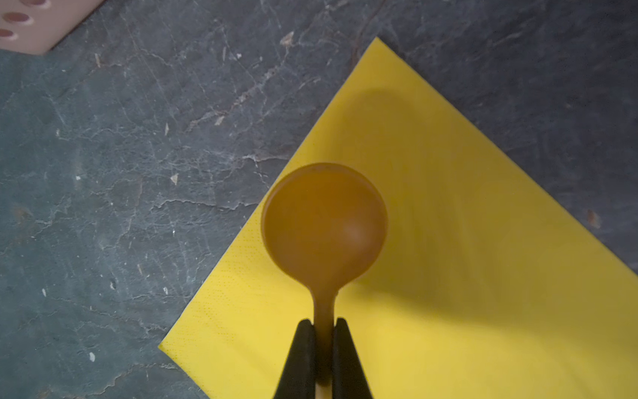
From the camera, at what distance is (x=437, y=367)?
0.371 ft

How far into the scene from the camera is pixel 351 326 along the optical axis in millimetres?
121

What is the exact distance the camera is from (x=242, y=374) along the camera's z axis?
0.496 feet

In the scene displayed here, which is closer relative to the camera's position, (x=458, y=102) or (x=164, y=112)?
(x=458, y=102)

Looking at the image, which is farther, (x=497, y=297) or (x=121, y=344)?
(x=121, y=344)

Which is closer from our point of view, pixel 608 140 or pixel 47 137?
pixel 608 140

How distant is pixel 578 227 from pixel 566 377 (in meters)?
0.057

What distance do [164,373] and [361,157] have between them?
0.191 meters

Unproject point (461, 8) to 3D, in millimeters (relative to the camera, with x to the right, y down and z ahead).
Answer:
(49, -61, 84)

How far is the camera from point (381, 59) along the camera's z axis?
0.309ft

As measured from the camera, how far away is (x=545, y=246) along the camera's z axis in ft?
0.298

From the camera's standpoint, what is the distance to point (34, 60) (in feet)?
0.495

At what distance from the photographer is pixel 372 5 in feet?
0.301

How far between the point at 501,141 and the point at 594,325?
0.238 feet

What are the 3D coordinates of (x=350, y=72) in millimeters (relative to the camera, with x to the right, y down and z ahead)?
(12, -48, 99)

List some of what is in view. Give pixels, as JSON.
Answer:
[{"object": "spoon", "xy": [323, 228]}]

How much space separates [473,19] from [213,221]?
5.48 inches

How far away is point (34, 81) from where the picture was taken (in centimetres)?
15.5
